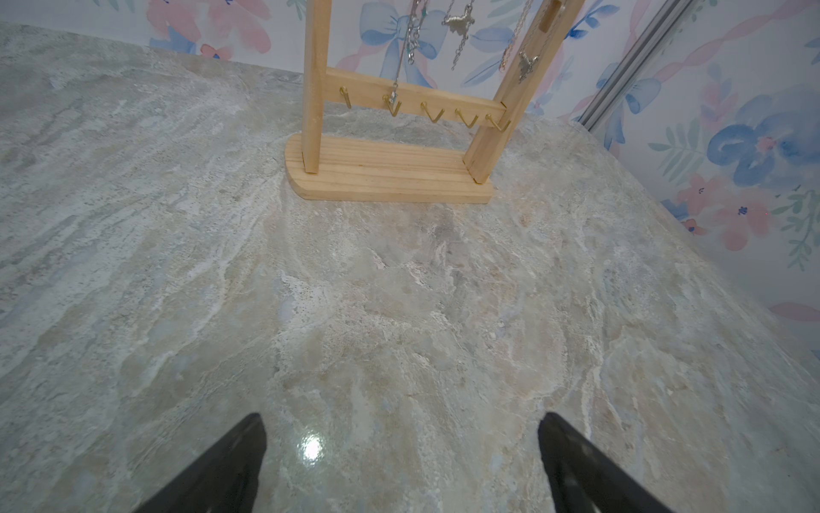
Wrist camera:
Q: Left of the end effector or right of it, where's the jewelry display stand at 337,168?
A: Left.
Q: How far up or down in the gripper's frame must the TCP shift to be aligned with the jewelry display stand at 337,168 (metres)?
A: Up by 0.03 metres.
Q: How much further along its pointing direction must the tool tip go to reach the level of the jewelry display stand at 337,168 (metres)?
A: 0.25 metres.
